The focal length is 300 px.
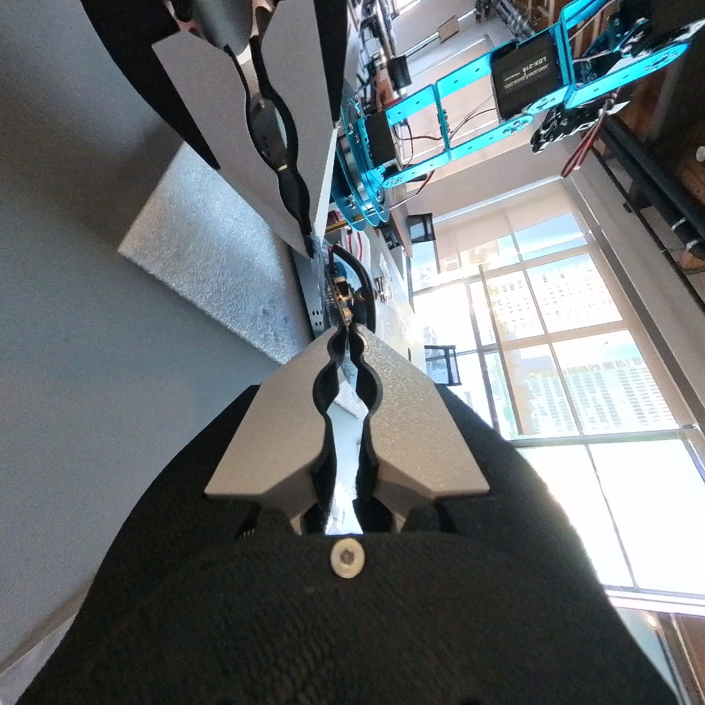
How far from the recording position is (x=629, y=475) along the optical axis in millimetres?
2703

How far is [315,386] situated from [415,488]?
43 millimetres

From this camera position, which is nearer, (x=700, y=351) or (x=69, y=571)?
(x=69, y=571)

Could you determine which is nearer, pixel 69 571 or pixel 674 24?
pixel 69 571

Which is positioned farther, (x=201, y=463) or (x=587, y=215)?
(x=587, y=215)

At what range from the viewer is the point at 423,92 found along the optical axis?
25.3 cm

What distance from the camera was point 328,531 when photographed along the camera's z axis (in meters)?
0.240

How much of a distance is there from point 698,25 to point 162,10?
32.2 centimetres

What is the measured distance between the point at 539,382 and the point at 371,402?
393.2cm

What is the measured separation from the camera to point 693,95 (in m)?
2.548

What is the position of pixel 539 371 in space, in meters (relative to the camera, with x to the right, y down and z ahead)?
(2.178, 0.216, 3.444)

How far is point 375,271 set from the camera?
20.46 inches

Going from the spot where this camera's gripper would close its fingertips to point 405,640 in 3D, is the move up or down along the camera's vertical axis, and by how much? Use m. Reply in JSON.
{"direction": "down", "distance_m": 0.054}

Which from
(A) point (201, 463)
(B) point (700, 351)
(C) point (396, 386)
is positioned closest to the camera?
(A) point (201, 463)

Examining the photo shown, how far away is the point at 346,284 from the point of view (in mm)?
152

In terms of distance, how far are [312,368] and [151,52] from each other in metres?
0.126

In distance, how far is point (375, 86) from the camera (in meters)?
3.494

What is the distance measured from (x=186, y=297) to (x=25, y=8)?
12.5 cm

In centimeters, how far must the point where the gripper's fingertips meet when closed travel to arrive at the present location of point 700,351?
401.3

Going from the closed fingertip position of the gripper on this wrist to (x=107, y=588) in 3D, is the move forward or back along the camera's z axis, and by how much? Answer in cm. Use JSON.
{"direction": "back", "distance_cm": 10.3}

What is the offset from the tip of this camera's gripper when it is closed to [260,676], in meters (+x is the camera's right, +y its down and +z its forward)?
(-0.010, 0.056, -0.114)

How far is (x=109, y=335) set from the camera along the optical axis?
0.411 ft

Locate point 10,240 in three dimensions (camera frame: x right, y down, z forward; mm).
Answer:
(-119, -39, 103)

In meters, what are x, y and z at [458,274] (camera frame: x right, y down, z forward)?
(1.626, -1.198, 4.541)

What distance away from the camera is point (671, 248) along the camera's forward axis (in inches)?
118.03

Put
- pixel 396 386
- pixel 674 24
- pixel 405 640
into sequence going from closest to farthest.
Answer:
1. pixel 405 640
2. pixel 396 386
3. pixel 674 24

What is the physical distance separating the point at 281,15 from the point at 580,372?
4.053 m
